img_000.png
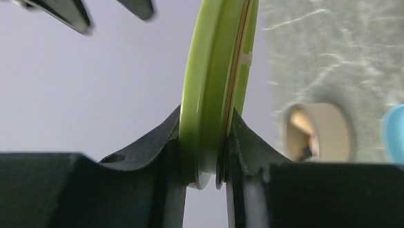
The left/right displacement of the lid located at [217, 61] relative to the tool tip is 0.5 cm right.
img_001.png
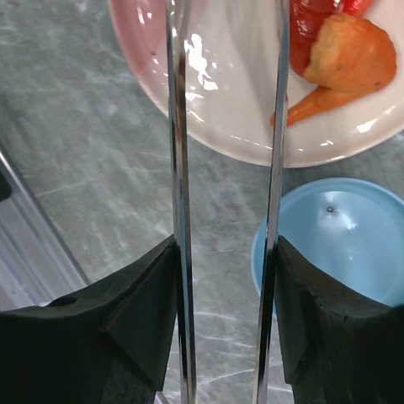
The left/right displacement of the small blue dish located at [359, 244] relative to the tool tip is 8.9 cm right.
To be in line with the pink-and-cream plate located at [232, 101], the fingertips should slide 0.1 cm right.
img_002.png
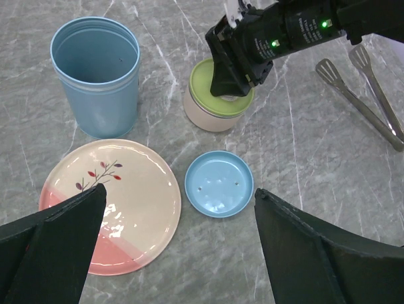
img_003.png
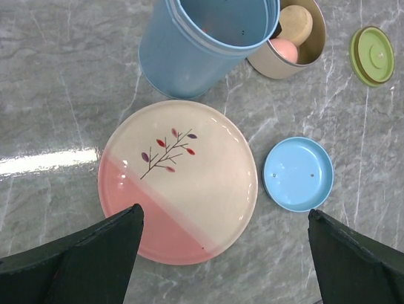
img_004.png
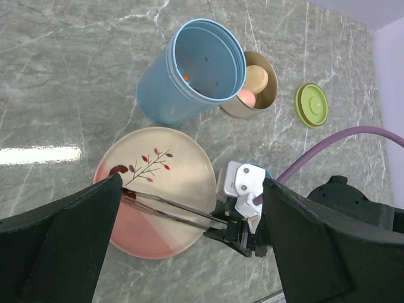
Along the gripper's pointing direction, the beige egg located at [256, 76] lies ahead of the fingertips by 33.9 cm.
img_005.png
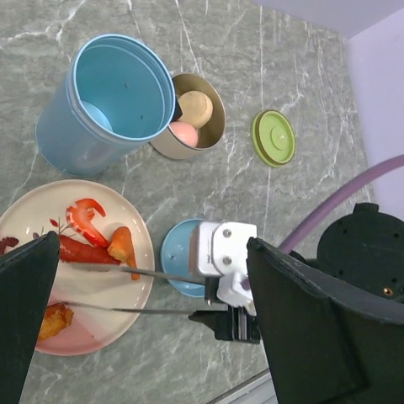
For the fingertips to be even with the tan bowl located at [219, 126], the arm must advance 33.0 cm.
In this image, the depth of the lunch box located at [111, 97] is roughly 41.1 cm.
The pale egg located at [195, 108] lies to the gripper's right.
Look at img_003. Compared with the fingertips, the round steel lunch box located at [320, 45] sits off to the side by 12.7 cm right.
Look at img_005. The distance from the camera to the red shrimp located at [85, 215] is 40.9 cm.
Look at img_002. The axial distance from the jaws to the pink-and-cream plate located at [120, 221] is 10.1 cm.
